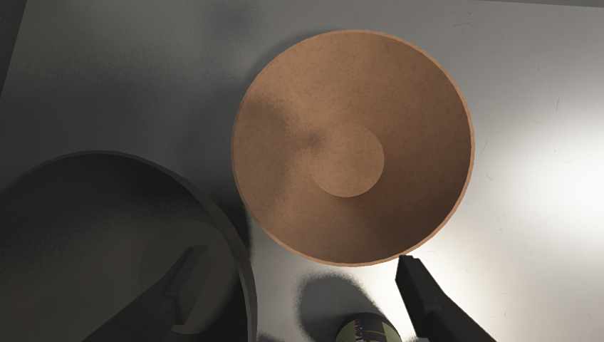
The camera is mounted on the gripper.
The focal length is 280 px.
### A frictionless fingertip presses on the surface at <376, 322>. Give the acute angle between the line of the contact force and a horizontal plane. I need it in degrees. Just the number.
0

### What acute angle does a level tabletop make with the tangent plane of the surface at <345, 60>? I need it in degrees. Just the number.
62

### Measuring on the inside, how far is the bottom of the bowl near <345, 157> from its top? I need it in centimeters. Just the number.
8.8

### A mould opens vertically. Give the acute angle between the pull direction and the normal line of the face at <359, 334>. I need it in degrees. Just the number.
90

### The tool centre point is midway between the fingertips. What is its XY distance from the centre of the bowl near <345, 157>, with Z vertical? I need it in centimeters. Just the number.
7.0

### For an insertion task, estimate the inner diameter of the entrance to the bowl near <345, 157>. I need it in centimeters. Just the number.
18.1

